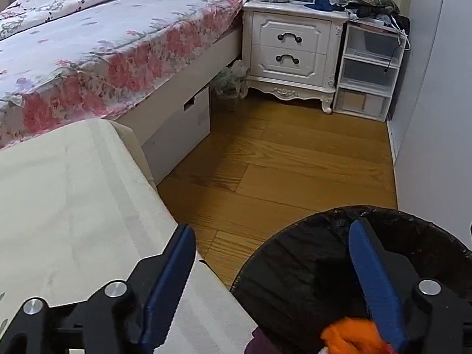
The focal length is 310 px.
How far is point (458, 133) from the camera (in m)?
0.68
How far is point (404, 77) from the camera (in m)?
1.45
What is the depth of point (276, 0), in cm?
146.4
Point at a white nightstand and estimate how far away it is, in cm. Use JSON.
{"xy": [291, 43], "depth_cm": 151.4}
